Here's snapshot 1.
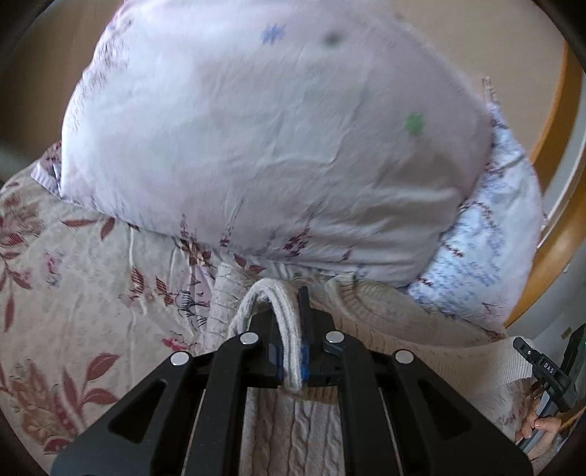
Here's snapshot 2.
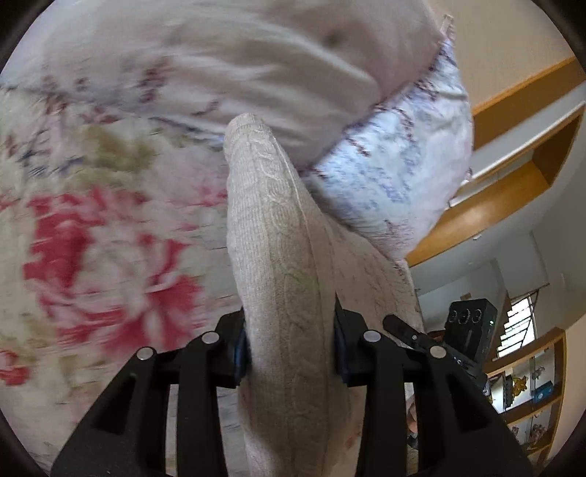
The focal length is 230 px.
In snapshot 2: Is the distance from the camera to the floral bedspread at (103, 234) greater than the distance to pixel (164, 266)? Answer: No
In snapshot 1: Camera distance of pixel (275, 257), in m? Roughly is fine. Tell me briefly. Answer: Estimated at 0.23m.
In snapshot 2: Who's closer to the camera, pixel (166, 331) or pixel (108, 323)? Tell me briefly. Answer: Should be pixel (108, 323).
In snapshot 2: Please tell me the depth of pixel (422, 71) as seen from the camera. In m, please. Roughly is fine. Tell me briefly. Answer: 0.22m, roughly.
